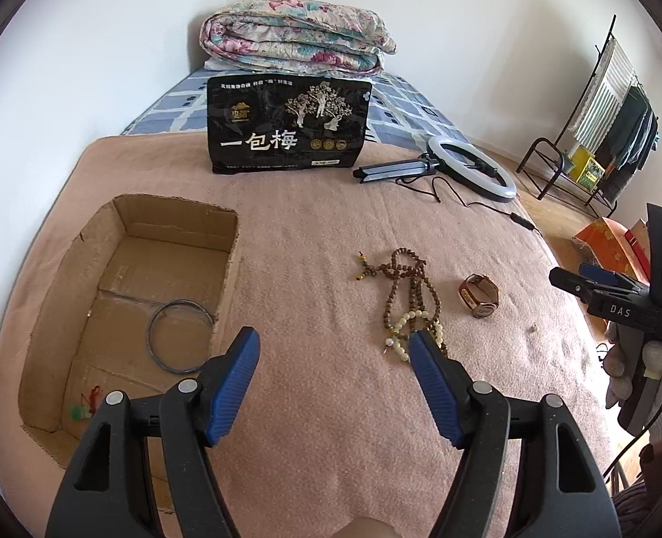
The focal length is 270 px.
**Question:** How far away from the viewer does the point at (x=153, y=290) sit? Round it.
**Answer:** around 0.23m

**Question:** From this vantage point, how far off is the point at (x=420, y=273)? Round it.
**Answer:** around 0.30m

**Question:** which one closer to camera, the point at (x=461, y=120) or the point at (x=490, y=163)?
**Answer:** the point at (x=490, y=163)

